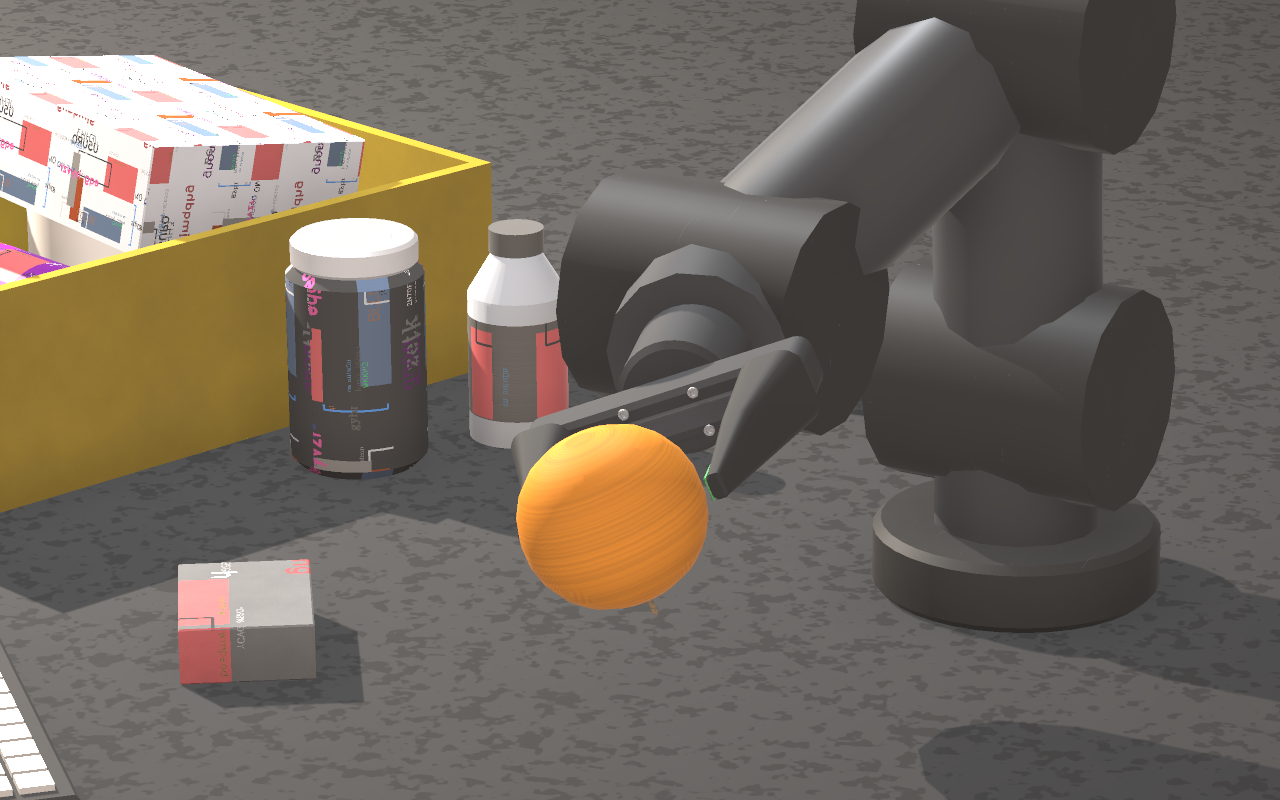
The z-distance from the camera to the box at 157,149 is 8.4 feet.
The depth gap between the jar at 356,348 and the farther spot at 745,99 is 2.5 feet.
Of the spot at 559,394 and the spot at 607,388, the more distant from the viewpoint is the spot at 559,394.
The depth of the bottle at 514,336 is 8.4 feet.
